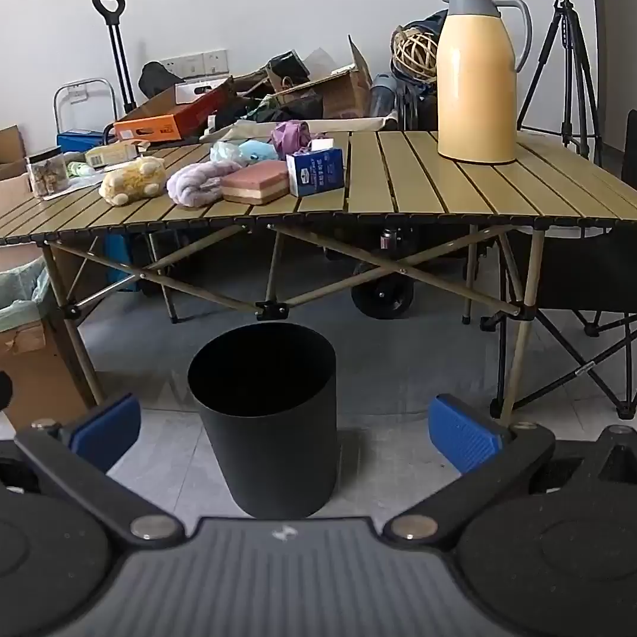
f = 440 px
Input: Of the light-blue crumple and the tripod, which has the smaller depth?
Output: the light-blue crumple
Input: Of the slatted folding table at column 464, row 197 and the crumpled purple wrapper, which has the smaller depth?
Output: the slatted folding table
Input: Of the yellow plush and the pink sponge block, which has the smaller depth?
Output: the pink sponge block
Input: Find the distance between the lilac cloth and the camera. No need to be exact.
Output: Somewhere near 0.56 m.
Input: Tell me if the tissue pack is wider than 0.08 m.
Output: Nope
Input: Could you work out the distance between the tall yellow thermos at column 476, row 75 and the pink sponge block at column 255, row 182? No need to be exact.
Output: Straight line: 0.39 m.
